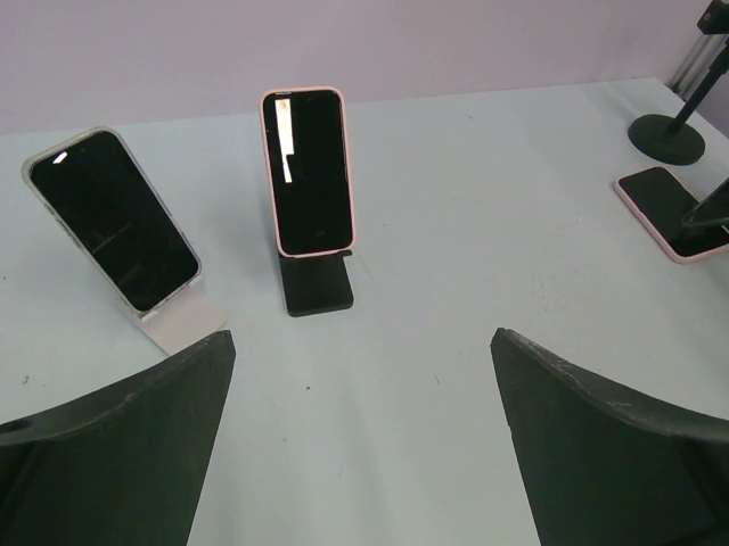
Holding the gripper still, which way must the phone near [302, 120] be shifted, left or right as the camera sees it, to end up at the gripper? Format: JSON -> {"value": "right"}
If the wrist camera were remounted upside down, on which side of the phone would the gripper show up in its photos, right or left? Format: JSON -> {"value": "left"}
